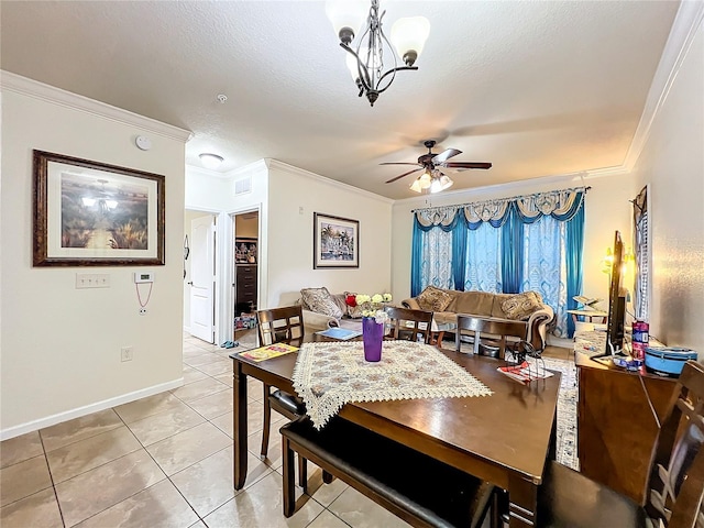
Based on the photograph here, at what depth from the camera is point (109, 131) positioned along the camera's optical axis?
2691 millimetres

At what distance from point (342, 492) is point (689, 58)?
309 centimetres

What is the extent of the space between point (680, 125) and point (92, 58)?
3.74 m

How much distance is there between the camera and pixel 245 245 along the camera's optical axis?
694cm

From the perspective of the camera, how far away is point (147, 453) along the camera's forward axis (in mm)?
2053

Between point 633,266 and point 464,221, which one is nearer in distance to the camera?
point 633,266

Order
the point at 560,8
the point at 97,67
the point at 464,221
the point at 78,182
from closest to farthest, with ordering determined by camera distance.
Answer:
the point at 560,8, the point at 97,67, the point at 78,182, the point at 464,221

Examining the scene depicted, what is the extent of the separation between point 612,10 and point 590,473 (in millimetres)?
2478

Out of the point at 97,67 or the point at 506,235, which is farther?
the point at 506,235

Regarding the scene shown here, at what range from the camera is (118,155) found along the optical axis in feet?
8.98

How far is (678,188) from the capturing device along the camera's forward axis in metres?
1.87

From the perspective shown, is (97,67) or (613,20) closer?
(613,20)

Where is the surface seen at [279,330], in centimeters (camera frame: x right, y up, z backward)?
(-54, -50, -229)

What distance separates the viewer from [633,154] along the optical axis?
3.61 m

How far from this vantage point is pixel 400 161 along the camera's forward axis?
13.1 feet

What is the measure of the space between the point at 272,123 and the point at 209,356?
3.04 metres

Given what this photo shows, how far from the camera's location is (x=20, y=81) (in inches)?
87.4

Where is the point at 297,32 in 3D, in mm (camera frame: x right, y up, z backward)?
(-320, 1363, -1812)

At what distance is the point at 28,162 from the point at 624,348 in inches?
172

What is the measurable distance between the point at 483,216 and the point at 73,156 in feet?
17.3

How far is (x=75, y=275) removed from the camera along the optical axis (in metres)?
2.53

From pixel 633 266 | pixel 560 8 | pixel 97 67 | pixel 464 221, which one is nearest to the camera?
pixel 560 8

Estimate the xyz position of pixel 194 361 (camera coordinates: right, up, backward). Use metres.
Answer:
(-2.01, -1.24, -3.92)
